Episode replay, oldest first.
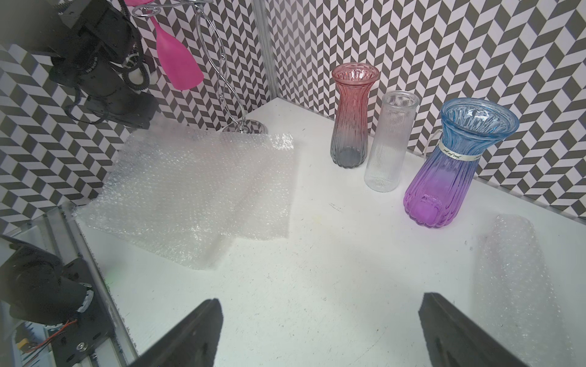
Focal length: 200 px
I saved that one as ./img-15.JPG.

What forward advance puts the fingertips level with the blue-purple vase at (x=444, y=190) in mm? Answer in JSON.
{"answer_mm": 257}
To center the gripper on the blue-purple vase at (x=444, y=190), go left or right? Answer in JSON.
{"answer": "right"}
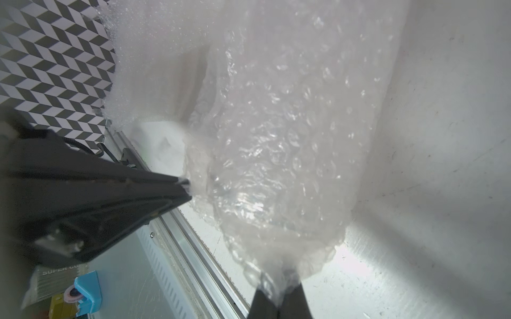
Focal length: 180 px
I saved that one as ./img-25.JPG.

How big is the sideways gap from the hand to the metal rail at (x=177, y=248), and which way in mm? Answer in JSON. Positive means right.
{"right_mm": -134}
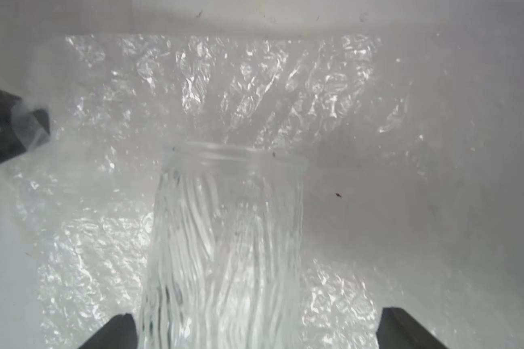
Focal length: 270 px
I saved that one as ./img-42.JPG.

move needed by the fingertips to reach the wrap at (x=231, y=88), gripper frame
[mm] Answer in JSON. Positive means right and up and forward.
{"right_mm": -1, "up_mm": 58, "forward_mm": 95}
